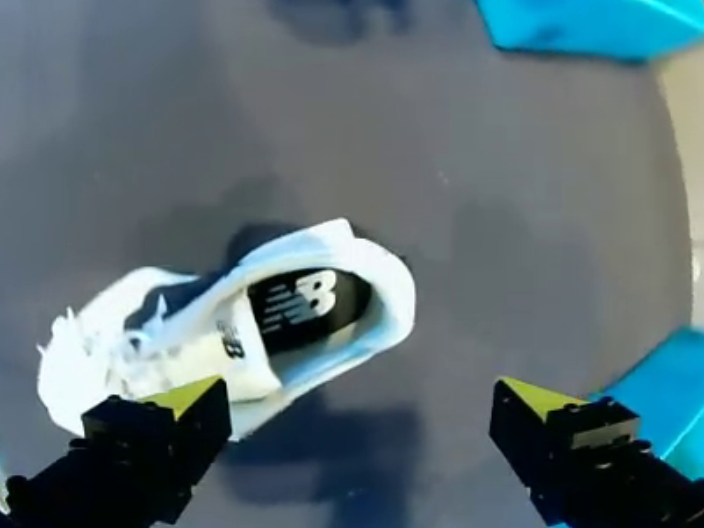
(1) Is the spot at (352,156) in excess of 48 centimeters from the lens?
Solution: no
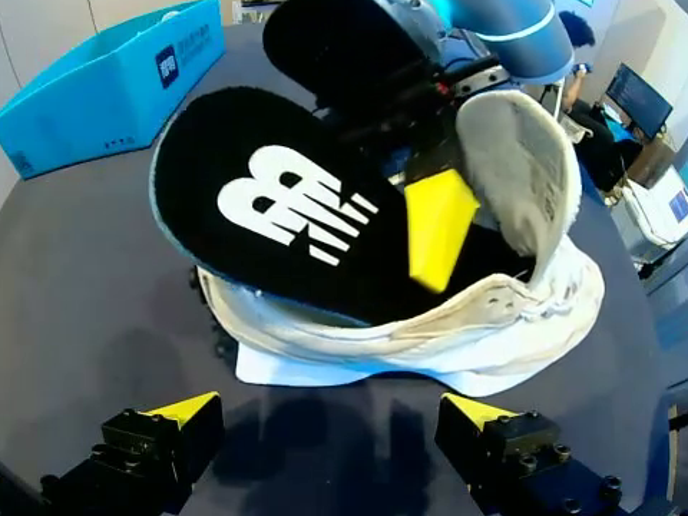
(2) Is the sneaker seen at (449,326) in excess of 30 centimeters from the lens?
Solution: no
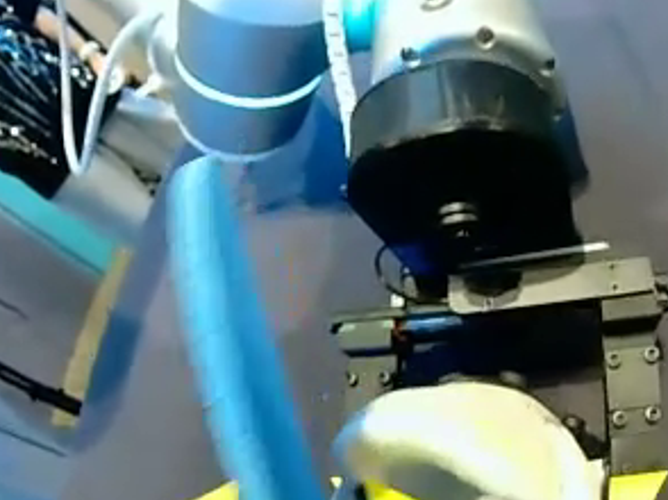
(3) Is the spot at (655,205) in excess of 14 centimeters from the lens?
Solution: yes
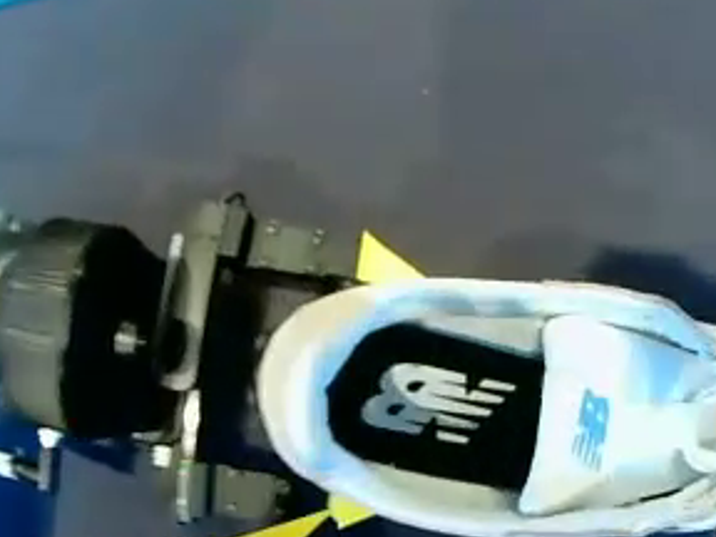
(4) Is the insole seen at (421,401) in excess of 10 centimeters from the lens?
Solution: yes
